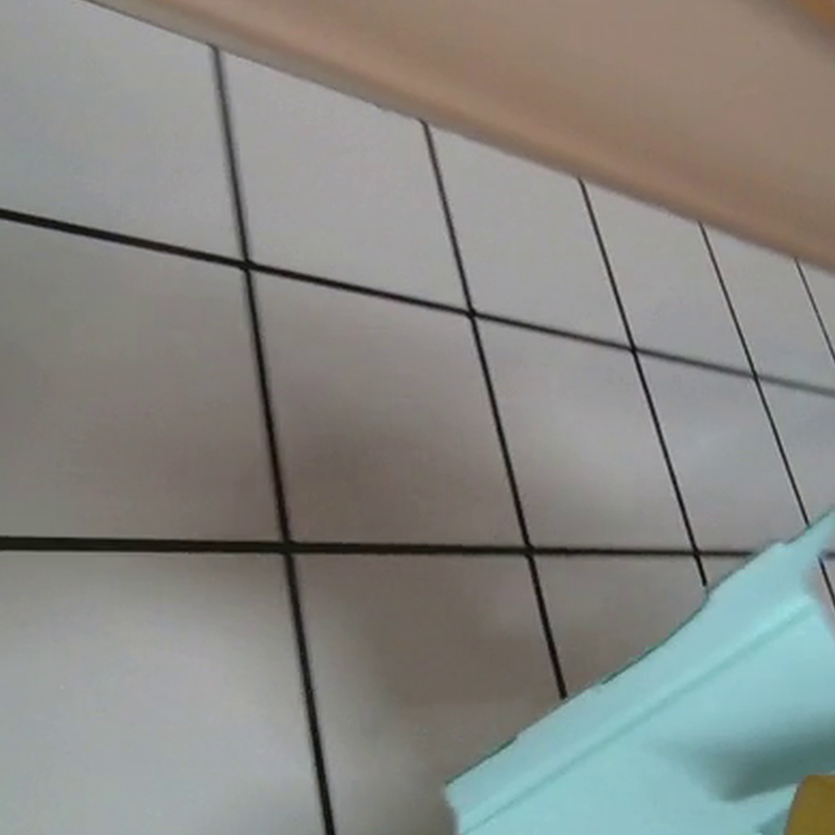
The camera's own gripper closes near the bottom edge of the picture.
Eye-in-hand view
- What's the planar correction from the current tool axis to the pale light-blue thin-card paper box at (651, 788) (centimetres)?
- Move the gripper 6.4 centimetres right and 6.7 centimetres down.
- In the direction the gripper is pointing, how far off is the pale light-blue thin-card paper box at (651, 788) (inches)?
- 2.8 inches in the pointing direction.
